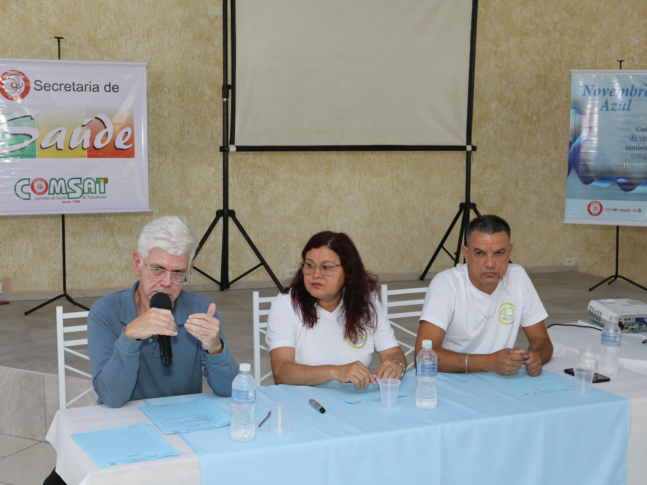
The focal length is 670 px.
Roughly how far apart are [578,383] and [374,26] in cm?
440

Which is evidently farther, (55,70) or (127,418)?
(55,70)

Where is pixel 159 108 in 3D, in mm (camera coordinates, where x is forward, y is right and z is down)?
(5384, -1325, -1083)

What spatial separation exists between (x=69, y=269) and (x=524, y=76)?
14.8ft

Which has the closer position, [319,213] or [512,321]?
[512,321]

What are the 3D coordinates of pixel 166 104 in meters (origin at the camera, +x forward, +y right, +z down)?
(5.40, -1.26, -1.12)

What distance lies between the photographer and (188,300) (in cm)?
204

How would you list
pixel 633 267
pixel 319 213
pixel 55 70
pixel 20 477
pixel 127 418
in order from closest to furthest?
pixel 127 418 → pixel 20 477 → pixel 55 70 → pixel 319 213 → pixel 633 267

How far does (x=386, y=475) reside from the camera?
1.67 metres

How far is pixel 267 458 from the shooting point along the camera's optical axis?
156 cm

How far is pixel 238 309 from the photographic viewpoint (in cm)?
490

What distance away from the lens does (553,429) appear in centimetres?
186

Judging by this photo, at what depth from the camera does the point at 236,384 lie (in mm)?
1679

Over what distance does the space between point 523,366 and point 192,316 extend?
120 cm

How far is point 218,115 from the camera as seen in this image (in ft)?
18.2

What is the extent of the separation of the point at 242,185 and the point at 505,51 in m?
2.83

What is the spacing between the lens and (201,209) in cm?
559

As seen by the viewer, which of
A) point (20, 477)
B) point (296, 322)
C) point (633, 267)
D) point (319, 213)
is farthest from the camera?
point (633, 267)

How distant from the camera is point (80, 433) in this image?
1649 mm

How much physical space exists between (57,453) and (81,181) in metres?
3.25

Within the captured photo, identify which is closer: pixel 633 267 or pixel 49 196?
pixel 49 196

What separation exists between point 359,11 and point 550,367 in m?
4.18

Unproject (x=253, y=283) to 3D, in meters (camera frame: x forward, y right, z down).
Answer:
(5.83, -0.61, 0.36)
